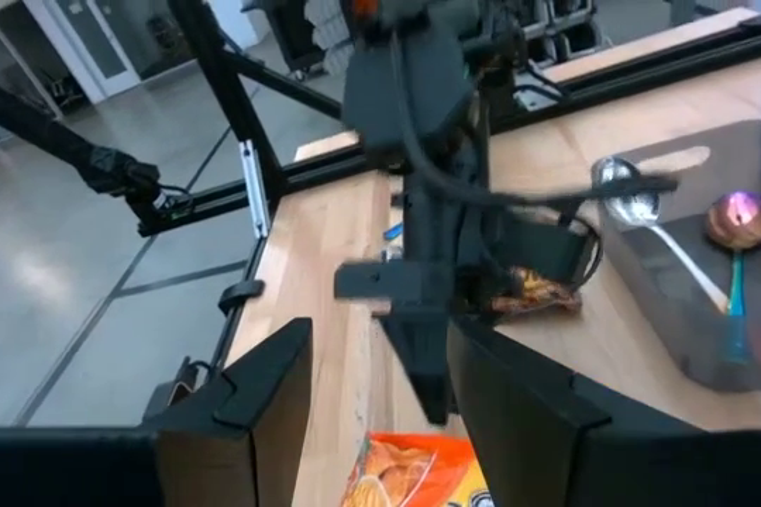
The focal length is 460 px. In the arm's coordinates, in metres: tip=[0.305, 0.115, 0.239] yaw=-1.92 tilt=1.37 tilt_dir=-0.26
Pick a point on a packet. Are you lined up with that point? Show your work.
Packet: pixel (415, 471)
Going straight down, the gripper lands: below the image
Error right in the image ≈ -0.038 m
Error up in the image ≈ 0.085 m
Image right, in the arm's axes = (cos(yaw), sin(yaw)) = (cos(-1.92), sin(-1.92)) = (-0.342, -0.940)
Image up, in the arm's axes = (-sin(yaw), cos(yaw)) = (0.940, -0.342)
Move = error right · image right + error up · image up = -0.038 · (-0.342, -0.940) + 0.085 · (0.940, -0.342) = (0.093, 0.007) m
New position = tip + move = (0.305, 0.115) + (0.093, 0.007) = (0.398, 0.122) m
Length of the move = √(0.093² + 0.007²) = 0.093 m
Lined up (within 0.02 m)? 0.093 ≥ 0.02, so no
